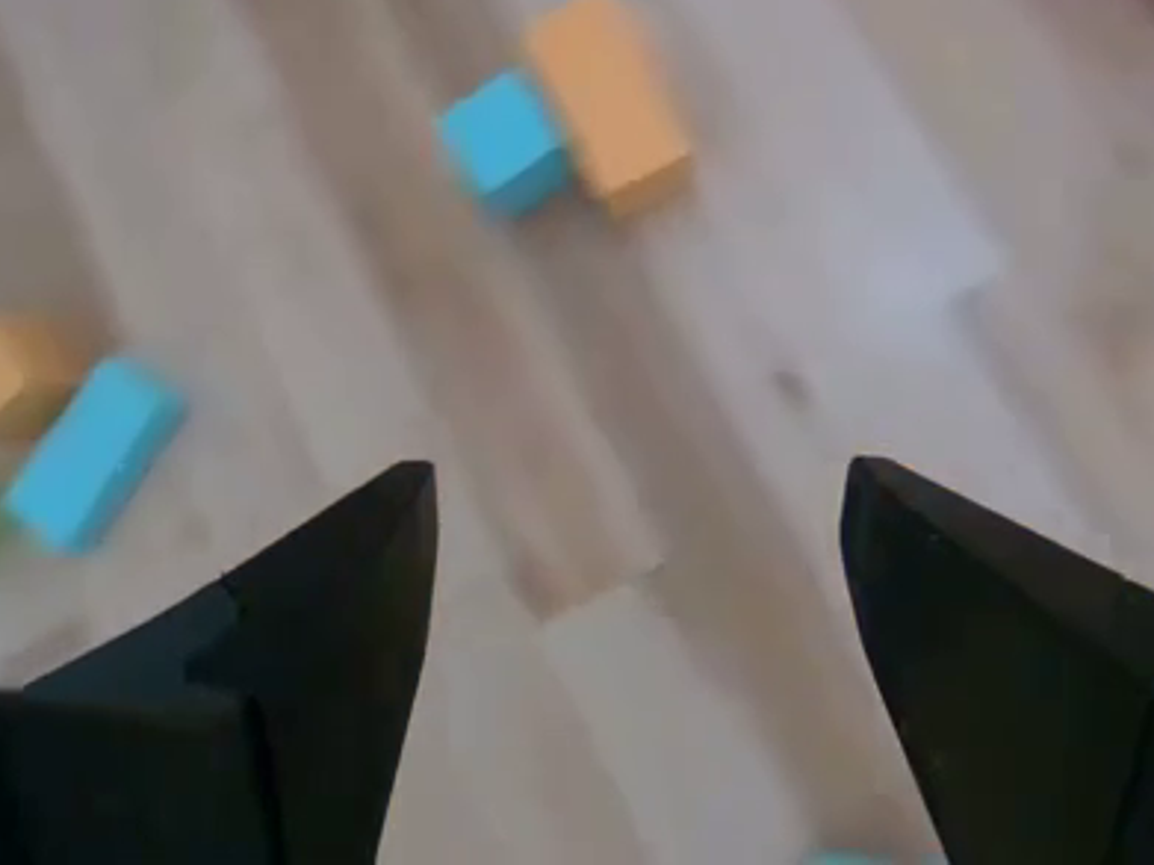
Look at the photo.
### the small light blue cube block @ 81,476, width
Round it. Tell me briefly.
Around 3 cm across.

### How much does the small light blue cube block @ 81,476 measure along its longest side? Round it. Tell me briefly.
About 6 cm.

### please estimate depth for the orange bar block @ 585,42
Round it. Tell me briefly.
28 cm or so.

